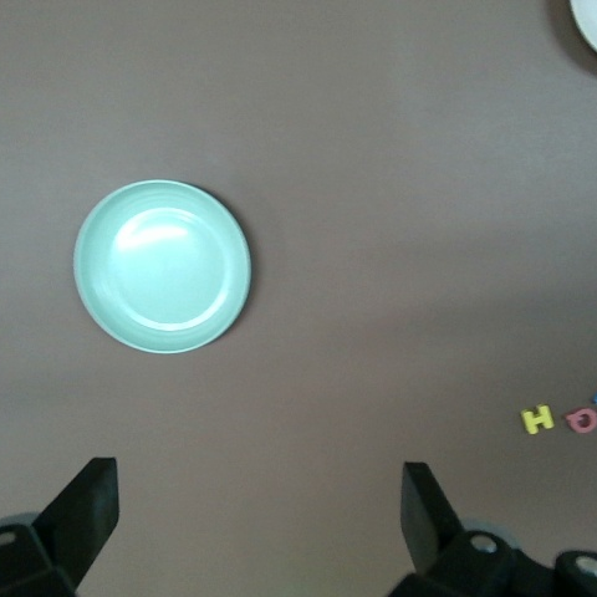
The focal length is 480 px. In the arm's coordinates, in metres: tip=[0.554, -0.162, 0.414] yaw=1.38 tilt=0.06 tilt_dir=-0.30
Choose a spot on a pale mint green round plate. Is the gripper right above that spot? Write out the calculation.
Pale mint green round plate: at (161, 251)
Spot straight below the gripper: (285, 304)
Error right in the picture ≈ -0.145 m
Error up in the picture ≈ 0.065 m
Picture right, in the arm's axes = (cos(yaw), sin(yaw)) = (cos(1.38), sin(1.38)) = (0.190, 0.982)
Picture up, in the arm's axes = (-sin(yaw), cos(yaw)) = (-0.982, 0.190)
Move = error right × picture right + error up × picture up = -0.145 × (0.190, 0.982) + 0.065 × (-0.982, 0.190) = (-0.091, -0.130) m
Goal = tip + move = (0.554, -0.162) + (-0.091, -0.130) = (0.463, -0.292) m
Distance to move = √((-0.091)² + (-0.130)²) = 0.159 m
Lined up (within 0.02 m)? 0.159 ≥ 0.02, so no
